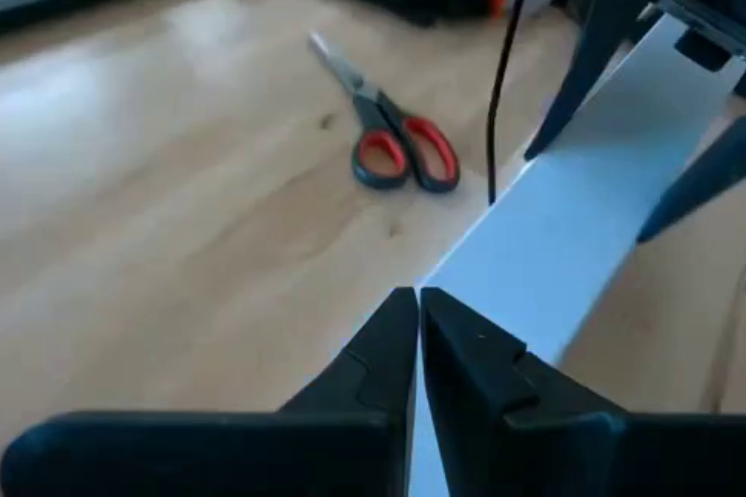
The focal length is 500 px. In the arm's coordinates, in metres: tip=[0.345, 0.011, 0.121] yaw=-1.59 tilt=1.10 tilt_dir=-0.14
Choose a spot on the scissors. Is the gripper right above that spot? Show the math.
Scissors: pixel (398, 131)
Spot straight below the gripper: (322, 480)
Gap right in the picture ≈ 0.035 m
Gap up in the picture ≈ 0.223 m
Picture right, in the arm's axes = (cos(yaw), sin(yaw)) = (cos(-1.59), sin(-1.59)) = (-0.019, -1.000)
Picture up, in the arm's axes = (-sin(yaw), cos(yaw)) = (1.000, -0.019)
Move = gap right × picture right + gap up × picture up = 0.035 × (-0.019, -1.000) + 0.223 × (1.000, -0.019) = (0.222, -0.039) m
New position = tip + move = (0.345, 0.011) + (0.222, -0.039) = (0.567, -0.028) m
Length of the move = √(0.222² + (-0.039)²) = 0.225 m
Lined up (within 0.02 m)? 0.225 ≥ 0.02, so no
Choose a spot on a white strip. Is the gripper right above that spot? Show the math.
White strip: pixel (530, 266)
Spot straight below the gripper: (322, 480)
Gap right in the picture ≈ 0.058 m
Gap up in the picture ≈ 0.052 m
Picture right, in the arm's axes = (cos(yaw), sin(yaw)) = (cos(-1.59), sin(-1.59)) = (-0.019, -1.000)
Picture up, in the arm's axes = (-sin(yaw), cos(yaw)) = (1.000, -0.019)
Move = gap right × picture right + gap up × picture up = 0.058 × (-0.019, -1.000) + 0.052 × (1.000, -0.019) = (0.051, -0.059) m
New position = tip + move = (0.345, 0.011) + (0.051, -0.059) = (0.396, -0.048) m
Length of the move = √(0.051² + (-0.059)²) = 0.078 m
Lined up (within 0.02 m)? 0.078 ≥ 0.02, so no
